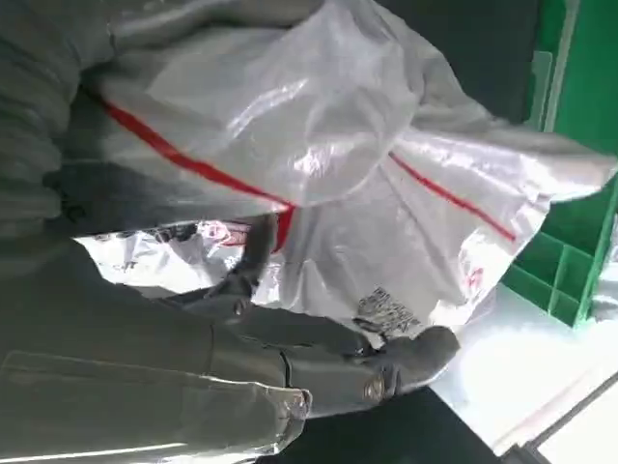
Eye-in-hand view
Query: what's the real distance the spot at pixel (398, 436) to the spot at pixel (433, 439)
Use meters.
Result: 0.020 m
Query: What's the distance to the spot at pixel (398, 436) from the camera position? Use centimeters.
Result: 23.6 cm
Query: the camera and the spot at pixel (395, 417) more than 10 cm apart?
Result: yep
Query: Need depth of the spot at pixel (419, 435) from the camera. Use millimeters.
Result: 234 mm
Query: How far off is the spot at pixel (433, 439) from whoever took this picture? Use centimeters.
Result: 23.0 cm
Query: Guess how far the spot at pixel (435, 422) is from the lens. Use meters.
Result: 0.239 m
